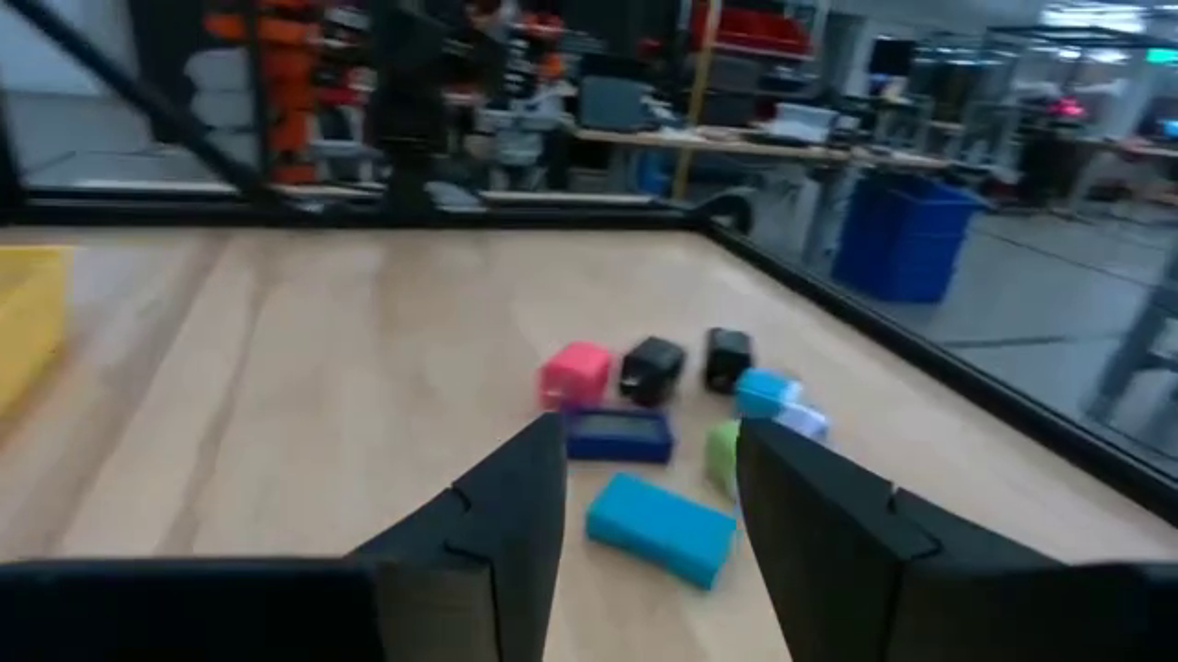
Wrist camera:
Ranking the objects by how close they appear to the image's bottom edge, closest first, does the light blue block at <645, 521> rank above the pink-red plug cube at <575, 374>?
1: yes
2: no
1
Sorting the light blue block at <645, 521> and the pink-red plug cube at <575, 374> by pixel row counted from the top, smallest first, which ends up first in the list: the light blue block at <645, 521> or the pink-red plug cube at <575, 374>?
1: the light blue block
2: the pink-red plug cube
2
